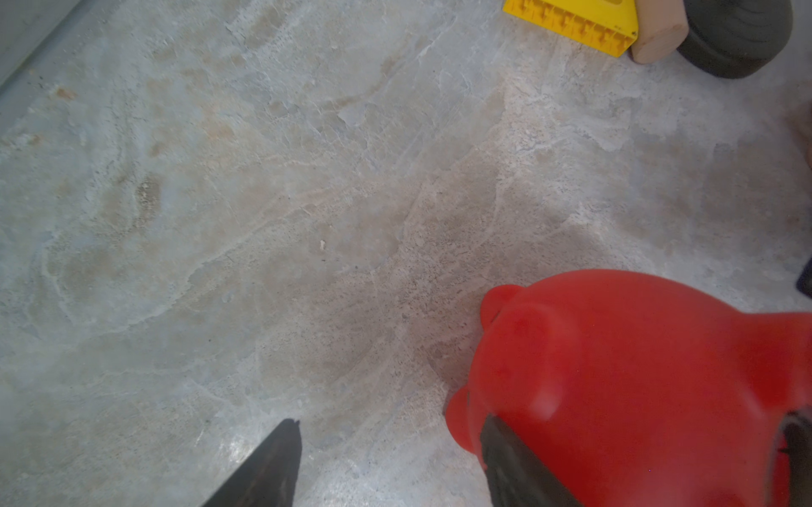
> What distance along the pointing axis separates the jaws from the beige roll?
A) 0.381 metres
B) 0.081 metres
C) 0.176 metres
D) 0.823 metres
C) 0.176 metres
> I want to point straight at the beige roll. In my camera view, up or down?
A) up
B) down
A) up
> Is the beige roll on the gripper's right or left side?
A) left
B) right
B) right
